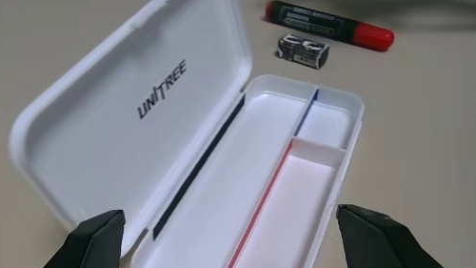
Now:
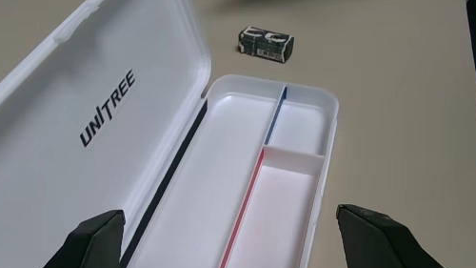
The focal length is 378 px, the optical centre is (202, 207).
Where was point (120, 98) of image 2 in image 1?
[172, 83]
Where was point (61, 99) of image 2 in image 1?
[127, 76]
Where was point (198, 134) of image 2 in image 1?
[234, 123]
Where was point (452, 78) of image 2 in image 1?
[475, 94]
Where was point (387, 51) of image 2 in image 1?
[416, 66]
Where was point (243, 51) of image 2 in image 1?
[281, 56]
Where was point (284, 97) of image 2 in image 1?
[315, 98]
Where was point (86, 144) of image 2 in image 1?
[142, 117]
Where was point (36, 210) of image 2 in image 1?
[100, 163]
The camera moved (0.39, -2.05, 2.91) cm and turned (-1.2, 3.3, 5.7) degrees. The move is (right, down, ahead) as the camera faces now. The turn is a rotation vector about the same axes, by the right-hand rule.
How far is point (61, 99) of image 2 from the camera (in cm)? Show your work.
Same point in image 1: (127, 76)
Lens distortion: small
Corrected for the turn = (127, 76) rotated by (1.2, -3.3, -5.7) degrees = (90, 75)
Shift in x = 90 - 61 = 29 px
Pixels from centre = 90 - 202 = -112 px
Depth = (focal length * move right - pixels from centre * move ahead) / shift = (378 * 0.39 - (-112) * 2.91) / 29 = (147.42 - (-325.92)) / 29 = 473.34 / 29 = 16.3 cm
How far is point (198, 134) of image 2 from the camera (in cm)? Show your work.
Same point in image 1: (234, 123)
Lens distortion: small
Corrected for the turn = (234, 123) rotated by (1.2, -3.3, -5.7) degrees = (203, 113)
Shift in y = 113 - 134 = -21 px
Pixels from centre = 113 - 207 = -94 px
Depth = (focal length * move down - pixels from centre * move ahead) / shift = (378 * (-2.05) - (-94) * 2.91) / (-21) = (-774.9 - (-273.54)) / (-21) = -501.36 / (-21) = 23.9 cm
